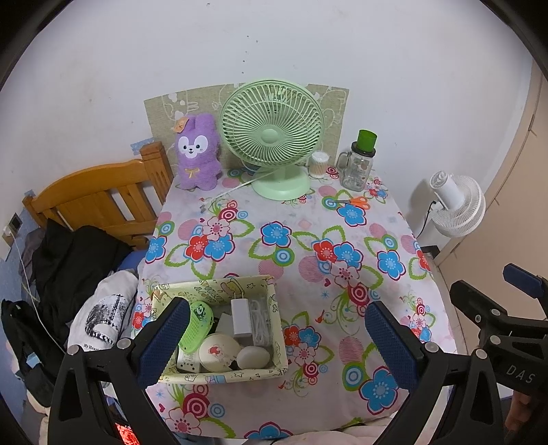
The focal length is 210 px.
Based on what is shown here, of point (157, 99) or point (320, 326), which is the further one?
point (157, 99)

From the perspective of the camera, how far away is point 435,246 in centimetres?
126.9

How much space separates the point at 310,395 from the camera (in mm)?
286

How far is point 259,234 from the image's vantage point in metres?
0.499

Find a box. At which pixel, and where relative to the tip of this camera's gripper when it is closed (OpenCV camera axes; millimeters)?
(219,374), offset (-75, 146, 100)

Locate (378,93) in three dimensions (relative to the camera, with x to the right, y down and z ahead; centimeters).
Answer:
(31.9, -45.4, 48.0)

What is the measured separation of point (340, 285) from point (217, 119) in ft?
1.806

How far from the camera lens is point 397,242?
19.46 inches

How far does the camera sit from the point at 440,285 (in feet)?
3.872

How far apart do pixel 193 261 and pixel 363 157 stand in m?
0.515

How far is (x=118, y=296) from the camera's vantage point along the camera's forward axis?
50.8 centimetres

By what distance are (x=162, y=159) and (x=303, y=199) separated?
0.454 meters

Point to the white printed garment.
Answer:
(99, 322)

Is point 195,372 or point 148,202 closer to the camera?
point 195,372

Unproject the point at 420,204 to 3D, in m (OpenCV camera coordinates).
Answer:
(0.743, -0.180, 0.891)

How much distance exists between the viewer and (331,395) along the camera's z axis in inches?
11.20

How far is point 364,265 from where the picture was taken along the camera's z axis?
0.452 m

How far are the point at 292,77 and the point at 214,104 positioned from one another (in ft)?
0.755

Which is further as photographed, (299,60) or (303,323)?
(299,60)
